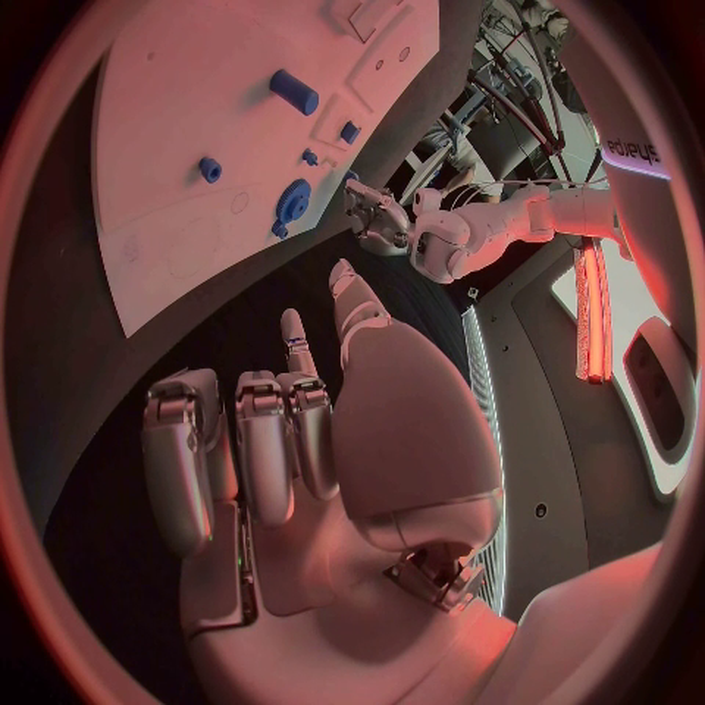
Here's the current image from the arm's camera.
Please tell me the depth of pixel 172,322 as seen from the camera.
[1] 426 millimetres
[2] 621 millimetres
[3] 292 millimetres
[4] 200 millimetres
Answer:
4
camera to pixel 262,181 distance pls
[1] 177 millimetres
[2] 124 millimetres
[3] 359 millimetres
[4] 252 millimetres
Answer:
1
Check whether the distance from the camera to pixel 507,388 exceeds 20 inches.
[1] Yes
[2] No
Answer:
1
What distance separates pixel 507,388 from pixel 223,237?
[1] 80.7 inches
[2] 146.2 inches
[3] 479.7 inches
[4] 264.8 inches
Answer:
1
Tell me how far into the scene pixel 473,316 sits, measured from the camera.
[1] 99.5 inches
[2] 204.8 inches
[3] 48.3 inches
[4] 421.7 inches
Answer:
1
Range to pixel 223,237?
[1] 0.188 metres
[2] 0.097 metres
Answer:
1
